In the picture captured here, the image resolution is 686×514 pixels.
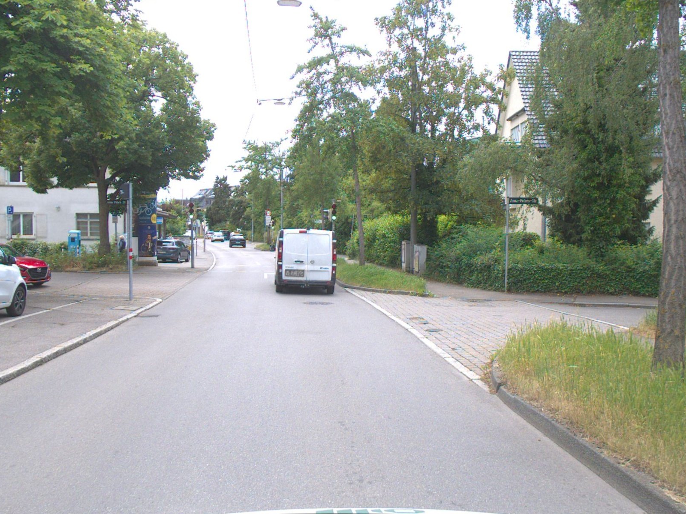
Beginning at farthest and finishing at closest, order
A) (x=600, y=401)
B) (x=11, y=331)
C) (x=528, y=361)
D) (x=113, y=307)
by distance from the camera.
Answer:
(x=113, y=307) > (x=11, y=331) > (x=528, y=361) > (x=600, y=401)

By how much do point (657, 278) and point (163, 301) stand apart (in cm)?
1427

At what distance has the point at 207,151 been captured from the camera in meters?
32.3

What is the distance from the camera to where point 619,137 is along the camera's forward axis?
1903cm

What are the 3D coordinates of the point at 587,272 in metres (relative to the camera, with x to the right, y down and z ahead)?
(7.34, 0.45, 20.88)

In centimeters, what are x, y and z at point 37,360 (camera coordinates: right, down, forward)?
(-398, 128, 897)

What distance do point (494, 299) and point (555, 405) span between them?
14.2 meters

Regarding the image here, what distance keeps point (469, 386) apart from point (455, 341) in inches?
142

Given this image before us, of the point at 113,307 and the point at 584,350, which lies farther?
the point at 113,307

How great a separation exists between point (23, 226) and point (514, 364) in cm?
4061

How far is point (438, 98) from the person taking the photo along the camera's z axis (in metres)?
29.4

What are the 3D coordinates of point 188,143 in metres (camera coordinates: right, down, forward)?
(-7.11, -4.99, 31.68)

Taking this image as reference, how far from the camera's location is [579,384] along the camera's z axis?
6020mm

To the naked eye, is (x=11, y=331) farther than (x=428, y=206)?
No

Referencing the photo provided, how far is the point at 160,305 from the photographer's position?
684 inches

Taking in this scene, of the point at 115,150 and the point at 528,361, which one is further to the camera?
the point at 115,150

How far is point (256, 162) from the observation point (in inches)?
3113

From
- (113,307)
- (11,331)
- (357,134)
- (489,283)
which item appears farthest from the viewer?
(357,134)

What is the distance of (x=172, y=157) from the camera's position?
3170 centimetres

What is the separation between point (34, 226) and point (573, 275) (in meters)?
33.2

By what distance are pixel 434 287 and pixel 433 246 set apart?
939 cm

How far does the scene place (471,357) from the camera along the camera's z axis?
9693 millimetres

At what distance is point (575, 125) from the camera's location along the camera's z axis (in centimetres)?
2119
